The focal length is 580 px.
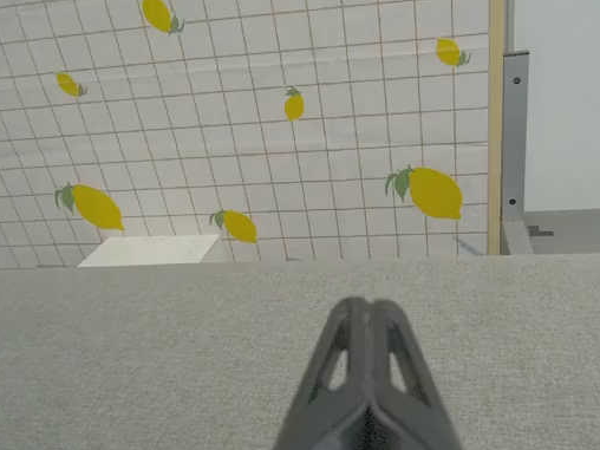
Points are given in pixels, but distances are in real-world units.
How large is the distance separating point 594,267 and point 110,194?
33.96 inches

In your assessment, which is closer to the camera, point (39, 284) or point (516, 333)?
point (516, 333)

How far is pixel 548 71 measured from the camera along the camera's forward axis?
96.3 cm

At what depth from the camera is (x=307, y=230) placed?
99.3cm

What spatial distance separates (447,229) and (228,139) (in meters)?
0.38

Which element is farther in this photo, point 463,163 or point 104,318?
point 463,163

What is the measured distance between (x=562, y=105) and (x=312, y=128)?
443mm

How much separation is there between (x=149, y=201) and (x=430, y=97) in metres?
0.51

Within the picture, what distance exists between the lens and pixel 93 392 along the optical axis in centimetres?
32.6

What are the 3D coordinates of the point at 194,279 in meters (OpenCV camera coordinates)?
(-0.077, 0.041, 0.440)

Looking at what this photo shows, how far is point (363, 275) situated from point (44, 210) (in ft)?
2.84

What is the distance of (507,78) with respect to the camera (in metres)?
0.97

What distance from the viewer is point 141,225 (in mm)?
1067

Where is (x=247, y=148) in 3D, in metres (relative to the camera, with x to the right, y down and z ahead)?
(-0.080, -0.122, 0.950)

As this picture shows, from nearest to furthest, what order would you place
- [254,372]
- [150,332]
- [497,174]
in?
[254,372] < [150,332] < [497,174]

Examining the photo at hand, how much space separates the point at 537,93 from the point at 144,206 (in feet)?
2.33

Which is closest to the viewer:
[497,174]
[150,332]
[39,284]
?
[150,332]

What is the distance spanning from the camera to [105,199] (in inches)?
41.77

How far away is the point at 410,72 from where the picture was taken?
0.84m

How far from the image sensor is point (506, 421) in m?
0.26

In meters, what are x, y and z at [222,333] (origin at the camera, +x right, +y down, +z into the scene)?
(-0.046, 0.067, 0.360)

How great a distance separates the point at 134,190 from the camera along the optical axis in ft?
3.41

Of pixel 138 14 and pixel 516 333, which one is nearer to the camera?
pixel 516 333
